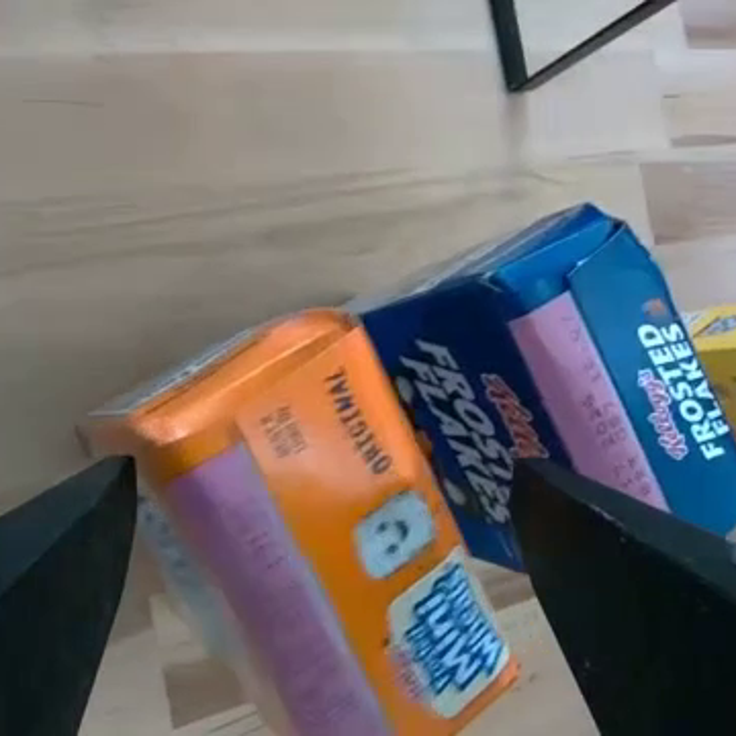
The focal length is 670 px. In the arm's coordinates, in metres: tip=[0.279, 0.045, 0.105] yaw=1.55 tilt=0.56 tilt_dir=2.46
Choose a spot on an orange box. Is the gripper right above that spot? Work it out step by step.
Orange box: at (264, 432)
Where the gripper would land: (333, 488)
Offset right in the image ~ -0.012 m
Offset up in the image ~ 0.010 m
Image right, in the arm's axes = (cos(yaw), sin(yaw)) = (cos(1.55), sin(1.55)) = (0.021, 1.000)
Image up, in the arm's axes = (-sin(yaw), cos(yaw)) = (-1.000, 0.021)
Move = offset right * image right + offset up * image up = -0.012 * (0.021, 1.000) + 0.010 * (-1.000, 0.021) = (-0.010, -0.012) m
Target = tip + move = (0.279, 0.045) + (-0.010, -0.012) = (0.269, 0.033) m
Length of the move = sqrt((-0.010)**2 + (-0.012)**2) = 0.016 m
Lined up (within 0.02 m)? 0.016 < 0.02, so yes
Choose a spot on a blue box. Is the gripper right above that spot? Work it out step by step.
Blue box: at (534, 338)
Where the gripper would land: (333, 488)
Offset right in the image ~ 0.039 m
Offset up in the image ~ 0.026 m
Image right, in the arm's axes = (cos(yaw), sin(yaw)) = (cos(1.55), sin(1.55)) = (0.021, 1.000)
Image up, in the arm's axes = (-sin(yaw), cos(yaw)) = (-1.000, 0.021)
Move = offset right * image right + offset up * image up = 0.039 * (0.021, 1.000) + 0.026 * (-1.000, 0.021) = (-0.025, 0.040) m
Target = tip + move = (0.279, 0.045) + (-0.025, 0.040) = (0.254, 0.085) m
Length of the move = sqrt((-0.025)**2 + 0.040**2) = 0.047 m
Lined up (within 0.02 m)? 0.047 >= 0.02, so no
